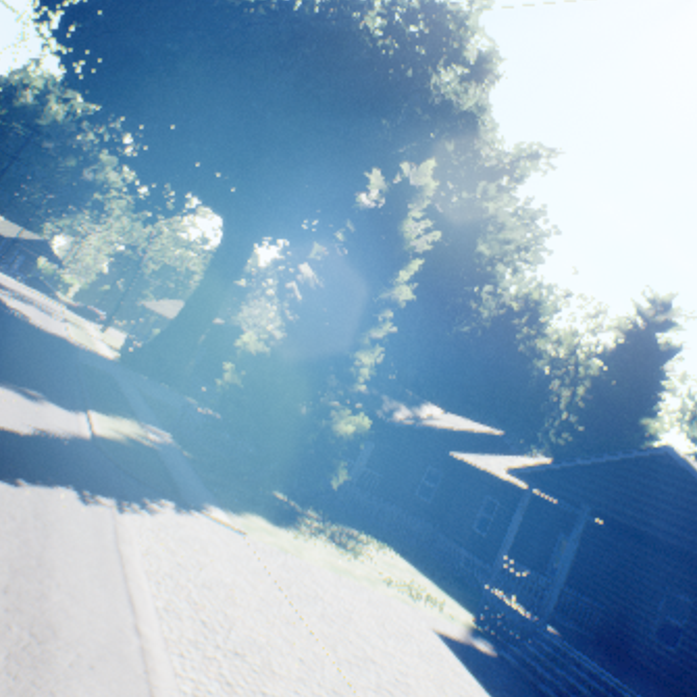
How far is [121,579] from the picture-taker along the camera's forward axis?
1039cm

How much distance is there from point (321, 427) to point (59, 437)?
395 inches

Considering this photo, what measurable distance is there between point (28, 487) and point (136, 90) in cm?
3480

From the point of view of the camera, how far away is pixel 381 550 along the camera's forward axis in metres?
26.5

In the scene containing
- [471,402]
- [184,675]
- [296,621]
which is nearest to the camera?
[184,675]

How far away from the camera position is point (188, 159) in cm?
4148

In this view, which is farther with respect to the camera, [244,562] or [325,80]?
[325,80]

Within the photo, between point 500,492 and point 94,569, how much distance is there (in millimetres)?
23253

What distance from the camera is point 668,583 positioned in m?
22.3

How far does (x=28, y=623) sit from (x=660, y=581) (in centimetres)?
2052

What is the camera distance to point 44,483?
12827 mm

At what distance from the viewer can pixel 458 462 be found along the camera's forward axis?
35392 millimetres

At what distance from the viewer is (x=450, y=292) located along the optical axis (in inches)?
2148

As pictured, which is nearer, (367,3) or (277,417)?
(277,417)

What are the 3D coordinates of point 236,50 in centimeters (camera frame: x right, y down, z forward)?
(-717, -1917, 4072)

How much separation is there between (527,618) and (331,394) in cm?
1054

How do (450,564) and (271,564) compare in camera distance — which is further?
(450,564)

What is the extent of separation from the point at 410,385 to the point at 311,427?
35.9m

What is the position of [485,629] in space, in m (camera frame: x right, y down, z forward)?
(4.21, 8.11, 21.36)

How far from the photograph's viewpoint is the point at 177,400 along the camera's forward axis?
43059mm

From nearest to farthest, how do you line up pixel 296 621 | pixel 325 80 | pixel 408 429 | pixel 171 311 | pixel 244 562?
pixel 296 621, pixel 244 562, pixel 408 429, pixel 325 80, pixel 171 311

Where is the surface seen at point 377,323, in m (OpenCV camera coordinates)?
(1.17, -1.07, 24.87)

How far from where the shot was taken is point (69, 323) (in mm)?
59937
